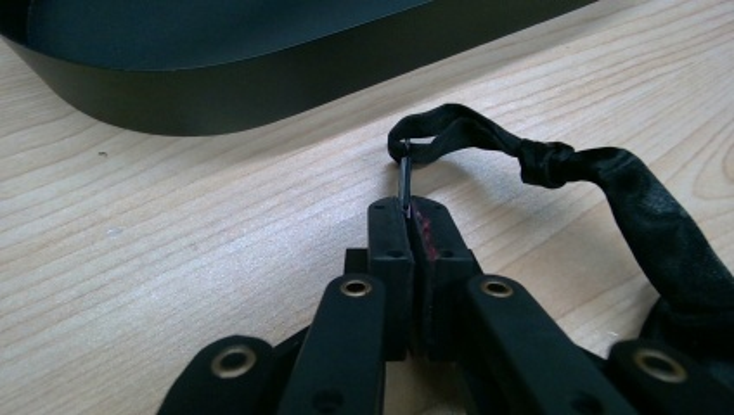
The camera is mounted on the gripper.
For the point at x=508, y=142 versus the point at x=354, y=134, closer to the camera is the point at x=508, y=142.
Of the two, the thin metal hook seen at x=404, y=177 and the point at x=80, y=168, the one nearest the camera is the thin metal hook seen at x=404, y=177.
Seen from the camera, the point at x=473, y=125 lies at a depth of 4 inches.
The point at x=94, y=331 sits 4 inches from the camera.
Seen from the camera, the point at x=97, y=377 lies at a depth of 4 inches.
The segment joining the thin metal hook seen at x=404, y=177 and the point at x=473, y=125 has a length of 1 inch.
